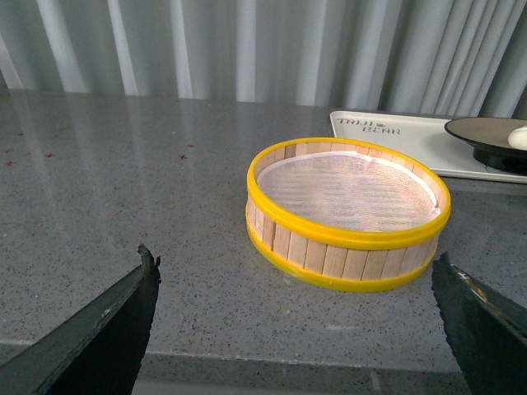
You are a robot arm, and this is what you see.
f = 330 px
The yellow-rimmed wooden steamer basket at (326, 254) sits nineteen centimetres from the gripper's fingertips.
